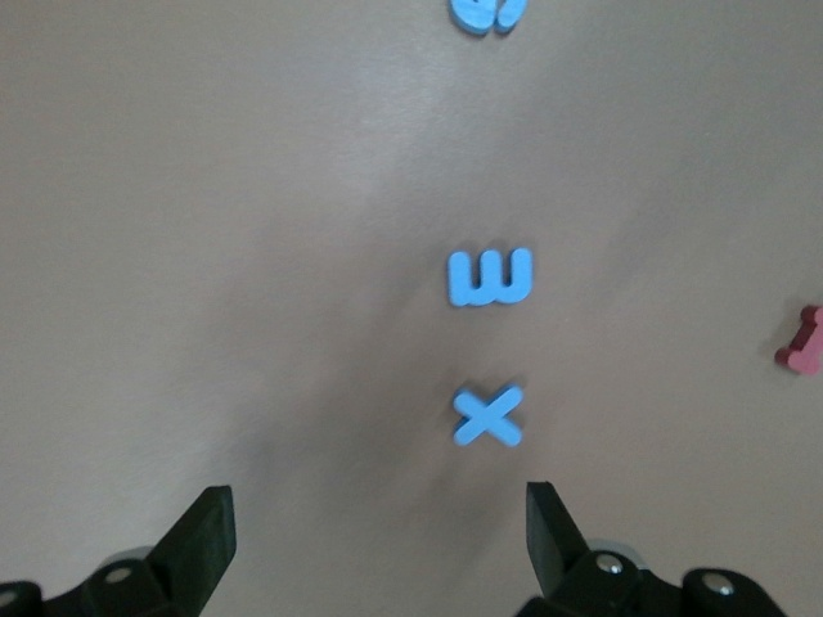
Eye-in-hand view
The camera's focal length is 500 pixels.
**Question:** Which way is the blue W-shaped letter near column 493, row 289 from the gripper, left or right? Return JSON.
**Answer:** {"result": "right"}

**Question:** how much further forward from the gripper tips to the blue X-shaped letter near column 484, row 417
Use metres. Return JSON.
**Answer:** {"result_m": 0.068}

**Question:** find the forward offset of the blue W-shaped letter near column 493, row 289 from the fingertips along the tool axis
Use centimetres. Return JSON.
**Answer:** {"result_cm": 6.5}

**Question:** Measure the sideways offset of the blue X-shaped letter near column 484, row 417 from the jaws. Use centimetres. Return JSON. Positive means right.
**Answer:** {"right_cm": 4.4}

